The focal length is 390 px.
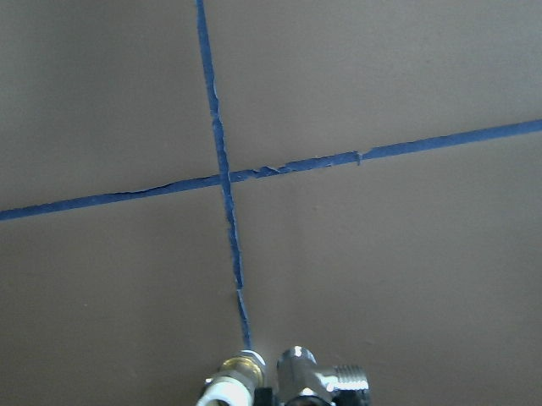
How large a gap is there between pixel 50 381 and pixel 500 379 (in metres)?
0.417

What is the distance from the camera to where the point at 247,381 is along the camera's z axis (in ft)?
0.987

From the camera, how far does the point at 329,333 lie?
35.3cm

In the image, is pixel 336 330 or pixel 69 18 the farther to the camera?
pixel 69 18

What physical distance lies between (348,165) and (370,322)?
14.3 cm

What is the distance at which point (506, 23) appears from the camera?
35.2cm

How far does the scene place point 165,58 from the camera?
0.393 m

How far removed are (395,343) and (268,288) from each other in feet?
0.402

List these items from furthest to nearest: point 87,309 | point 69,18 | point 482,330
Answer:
point 69,18, point 87,309, point 482,330

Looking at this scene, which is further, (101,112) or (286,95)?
(101,112)

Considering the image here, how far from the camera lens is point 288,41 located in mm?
378

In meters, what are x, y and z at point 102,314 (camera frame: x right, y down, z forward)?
(-0.166, 0.110, 0.382)

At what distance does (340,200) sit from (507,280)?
0.516 feet

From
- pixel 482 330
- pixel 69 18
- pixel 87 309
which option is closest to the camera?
pixel 482 330

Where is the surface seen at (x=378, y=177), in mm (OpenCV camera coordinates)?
(97, -22, 357)

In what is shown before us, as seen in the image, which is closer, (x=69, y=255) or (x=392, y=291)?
(x=392, y=291)

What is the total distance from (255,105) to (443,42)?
182mm

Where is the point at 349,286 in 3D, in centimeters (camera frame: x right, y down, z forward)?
(7.0, 7.6, 35.3)

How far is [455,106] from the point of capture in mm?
352

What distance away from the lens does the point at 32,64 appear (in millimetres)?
413

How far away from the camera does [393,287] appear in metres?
0.348

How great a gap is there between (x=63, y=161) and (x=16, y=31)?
0.513 ft

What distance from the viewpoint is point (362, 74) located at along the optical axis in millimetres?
366
